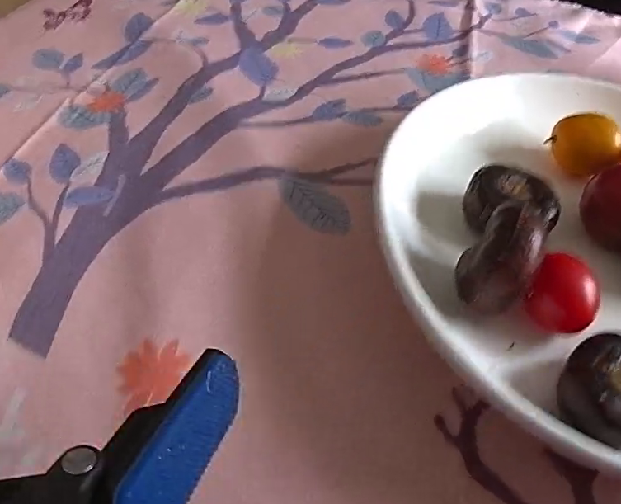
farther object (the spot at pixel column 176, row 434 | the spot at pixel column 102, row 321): spot at pixel column 102, row 321
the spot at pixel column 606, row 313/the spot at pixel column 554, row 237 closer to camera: spot at pixel column 606, row 313
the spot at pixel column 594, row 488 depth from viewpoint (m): 0.137
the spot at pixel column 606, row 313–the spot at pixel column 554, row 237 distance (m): 0.046
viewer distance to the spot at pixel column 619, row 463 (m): 0.109
